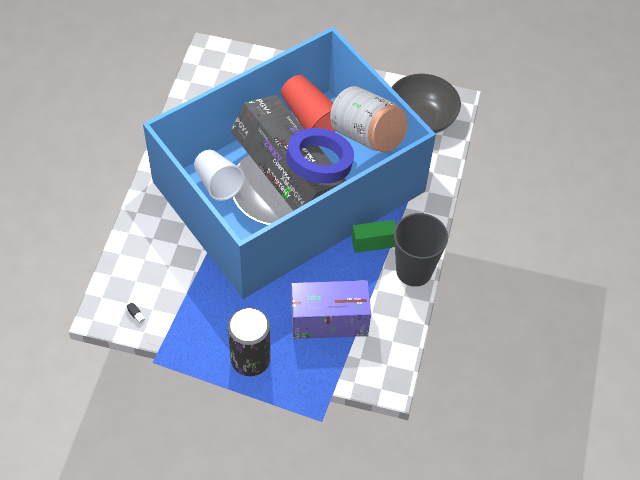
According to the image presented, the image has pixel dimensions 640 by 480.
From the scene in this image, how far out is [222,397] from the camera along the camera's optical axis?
2.68 m

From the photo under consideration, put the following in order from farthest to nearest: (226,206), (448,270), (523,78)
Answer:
(523,78), (448,270), (226,206)

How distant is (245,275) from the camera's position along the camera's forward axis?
6.071 ft

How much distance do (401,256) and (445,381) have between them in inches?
36.70

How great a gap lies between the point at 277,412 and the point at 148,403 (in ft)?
1.01

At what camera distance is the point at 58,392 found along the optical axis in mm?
2671

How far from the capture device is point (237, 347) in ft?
5.74

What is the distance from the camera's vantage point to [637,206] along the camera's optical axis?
3012 mm

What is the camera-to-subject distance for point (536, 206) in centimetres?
300.3

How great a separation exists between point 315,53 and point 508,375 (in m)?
1.07

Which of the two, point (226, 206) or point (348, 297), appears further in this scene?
point (226, 206)

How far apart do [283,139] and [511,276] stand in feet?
3.72

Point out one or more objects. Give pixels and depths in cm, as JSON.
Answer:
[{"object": "jar", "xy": [368, 119], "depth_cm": 187.4}, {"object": "cup", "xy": [419, 243], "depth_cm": 193.4}]

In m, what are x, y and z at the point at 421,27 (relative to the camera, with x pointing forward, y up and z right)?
(3.344, 0.639, 0.305)

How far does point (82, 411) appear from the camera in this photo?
104.19 inches

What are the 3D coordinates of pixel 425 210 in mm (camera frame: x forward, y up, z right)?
(2020, 54, 192)

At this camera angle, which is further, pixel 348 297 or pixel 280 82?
pixel 280 82

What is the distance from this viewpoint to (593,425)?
104.85 inches
